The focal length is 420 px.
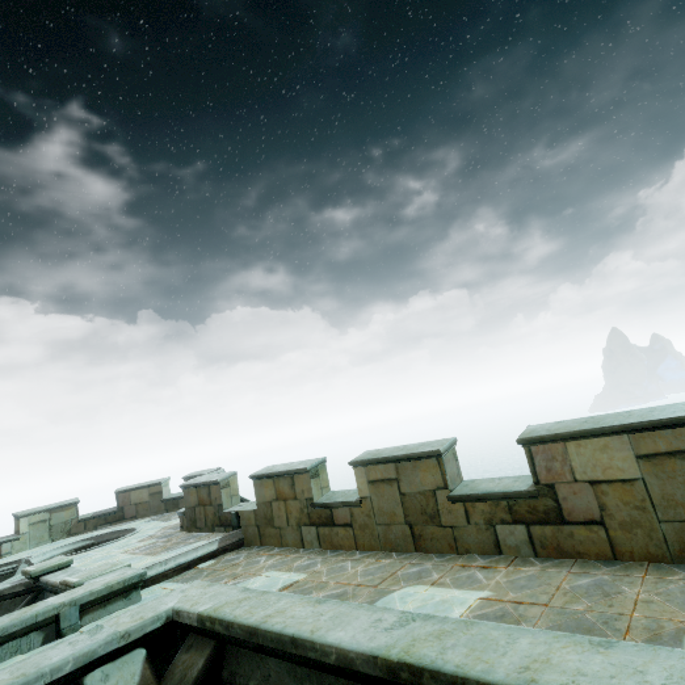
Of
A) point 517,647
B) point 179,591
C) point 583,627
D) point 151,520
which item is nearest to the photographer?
point 517,647

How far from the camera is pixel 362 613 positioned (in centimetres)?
477

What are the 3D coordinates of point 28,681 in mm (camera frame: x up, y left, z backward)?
(-3891, 3570, -5242)

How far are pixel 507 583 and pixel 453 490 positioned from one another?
191 cm

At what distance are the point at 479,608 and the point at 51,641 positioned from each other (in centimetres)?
764

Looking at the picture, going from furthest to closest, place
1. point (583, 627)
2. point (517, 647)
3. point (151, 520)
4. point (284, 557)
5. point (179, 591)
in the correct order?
point (151, 520) > point (284, 557) > point (179, 591) > point (583, 627) > point (517, 647)

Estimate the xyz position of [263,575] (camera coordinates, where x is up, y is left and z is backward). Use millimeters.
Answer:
(-4785, 1583, -8969)

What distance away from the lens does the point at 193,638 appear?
6041 mm

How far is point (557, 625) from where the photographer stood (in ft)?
15.5

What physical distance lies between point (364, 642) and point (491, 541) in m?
3.76

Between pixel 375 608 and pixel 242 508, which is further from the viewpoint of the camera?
pixel 242 508

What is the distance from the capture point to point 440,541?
777 cm

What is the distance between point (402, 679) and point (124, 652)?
4.29 meters

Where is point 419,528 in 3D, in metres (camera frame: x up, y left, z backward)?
(-3.54, -1.48, -8.08)

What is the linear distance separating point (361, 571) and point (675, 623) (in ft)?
15.9

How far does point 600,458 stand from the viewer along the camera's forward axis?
5.97m

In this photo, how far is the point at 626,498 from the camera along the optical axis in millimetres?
5755

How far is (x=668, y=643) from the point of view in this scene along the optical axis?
13.1 feet

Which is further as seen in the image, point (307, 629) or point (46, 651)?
point (46, 651)

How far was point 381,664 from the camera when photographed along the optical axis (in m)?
3.83

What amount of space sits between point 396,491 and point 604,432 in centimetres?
404

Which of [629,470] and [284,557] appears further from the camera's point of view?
[284,557]

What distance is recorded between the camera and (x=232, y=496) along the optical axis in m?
12.9
